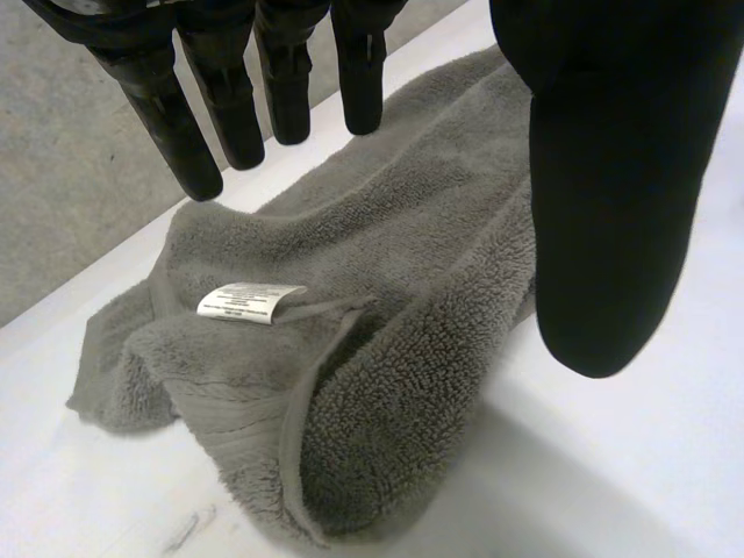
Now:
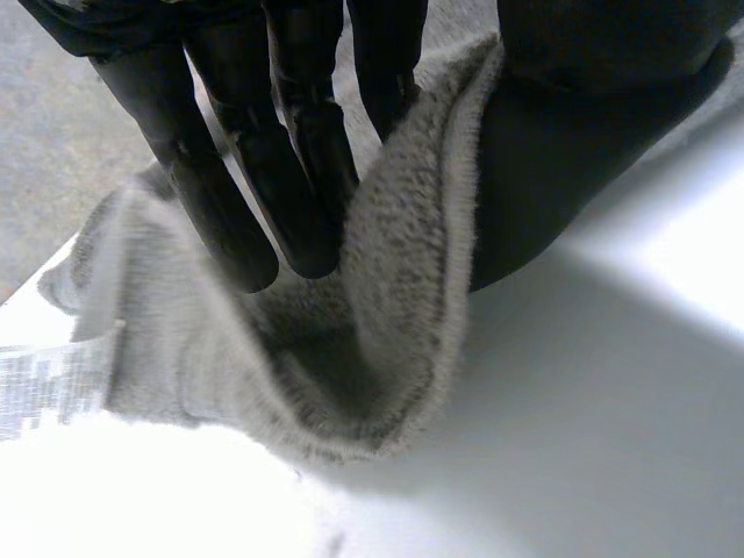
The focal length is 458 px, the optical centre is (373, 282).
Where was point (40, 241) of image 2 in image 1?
[28, 288]
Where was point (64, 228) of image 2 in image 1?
[54, 279]
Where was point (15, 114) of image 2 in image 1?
[34, 179]
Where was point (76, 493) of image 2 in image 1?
[88, 480]
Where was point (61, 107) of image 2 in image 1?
[74, 177]
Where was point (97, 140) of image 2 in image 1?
[99, 206]
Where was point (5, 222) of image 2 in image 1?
[1, 269]
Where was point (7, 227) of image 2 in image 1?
[2, 273]
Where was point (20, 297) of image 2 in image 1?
[1, 337]
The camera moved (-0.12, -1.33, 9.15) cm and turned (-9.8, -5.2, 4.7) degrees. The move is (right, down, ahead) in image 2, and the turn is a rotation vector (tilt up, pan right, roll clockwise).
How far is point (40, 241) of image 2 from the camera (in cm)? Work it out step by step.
In image 1: (28, 288)
Lens distortion: small
Without the rotation = (28, 288) rotated by (9.8, 5.2, -4.7) degrees = (85, 236)
Disparity in x = 85 - 40 = 45 px
Pixels from centre = 85 - 373 = -288 px
Depth = (focal length × move right - pixels from centre × move ahead) / disparity = (458 × (-0.12) - (-288) × 9.15) / 45 = (-54.96 - (-2635.2)) / 45 = 2580.24 / 45 = 57.3 cm
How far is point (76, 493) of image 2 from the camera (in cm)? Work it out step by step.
In image 1: (88, 480)
Lens distortion: small
Without the rotation = (88, 480) rotated by (9.8, 5.2, -4.7) degrees = (169, 404)
Disparity in x = 169 - 76 = 93 px
Pixels from centre = 169 - 373 = -204 px
Depth = (focal length × move right - pixels from centre × move ahead) / disparity = (458 × (-0.12) - (-204) × 9.15) / 93 = (-54.96 - (-1866.6)) / 93 = 1811.64 / 93 = 19.5 cm
